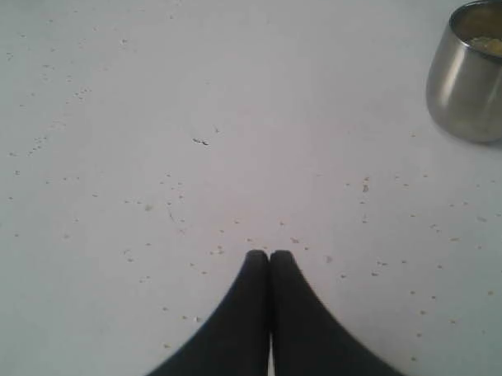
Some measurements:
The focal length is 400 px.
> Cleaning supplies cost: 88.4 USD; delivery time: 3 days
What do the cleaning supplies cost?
88.4 USD
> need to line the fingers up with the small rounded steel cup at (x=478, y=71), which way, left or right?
Right
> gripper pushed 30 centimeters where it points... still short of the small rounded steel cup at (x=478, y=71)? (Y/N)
N
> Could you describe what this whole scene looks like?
A pale, plain surface is scattered with many small dark and brownish specks. A shiny silver metal container sits at the upper right, partly cut off by the edge of the view. The dark, pointed shape of the gripper reaches in from the bottom.
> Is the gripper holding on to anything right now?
Nothing that can be seen.
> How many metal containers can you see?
There is one metal container.
